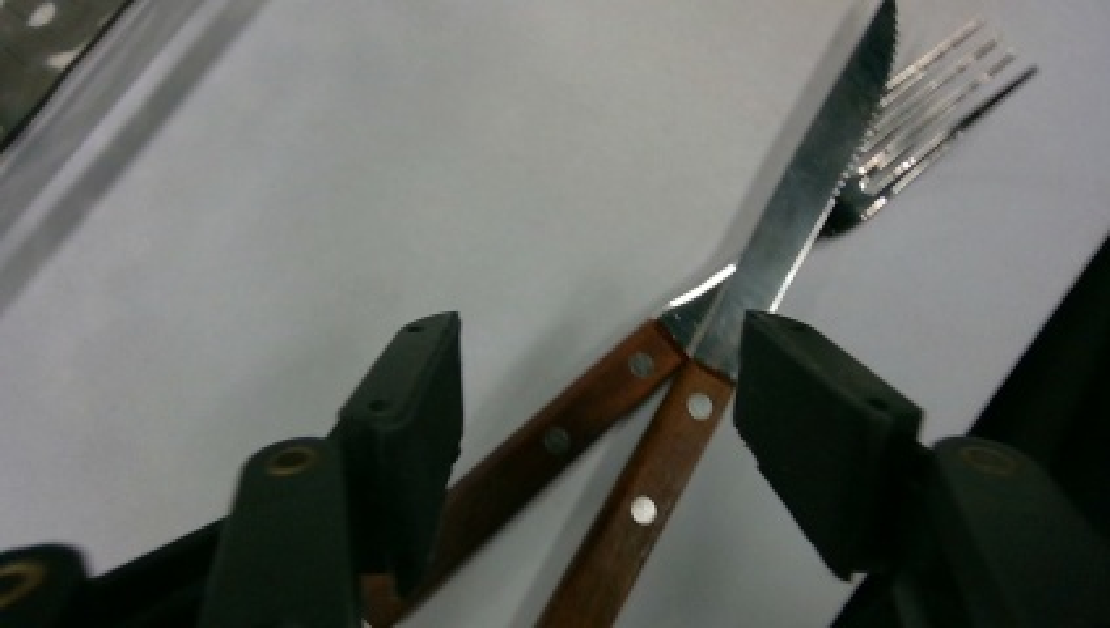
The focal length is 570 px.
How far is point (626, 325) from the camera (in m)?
0.14
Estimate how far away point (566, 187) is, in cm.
14.6
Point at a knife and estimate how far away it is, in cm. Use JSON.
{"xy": [684, 344], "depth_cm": 13.8}
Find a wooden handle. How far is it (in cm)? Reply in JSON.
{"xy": [613, 550], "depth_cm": 12.7}
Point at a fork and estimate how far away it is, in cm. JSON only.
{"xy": [938, 98], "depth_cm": 15.1}
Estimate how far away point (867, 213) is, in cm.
14.7
